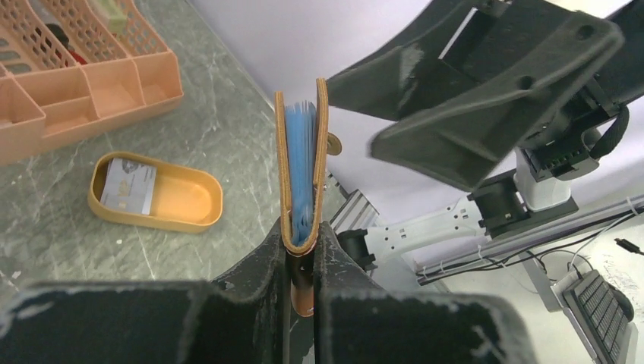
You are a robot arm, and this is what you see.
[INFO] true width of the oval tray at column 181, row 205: 11.0 centimetres.
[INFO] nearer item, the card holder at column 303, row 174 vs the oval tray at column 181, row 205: The card holder.
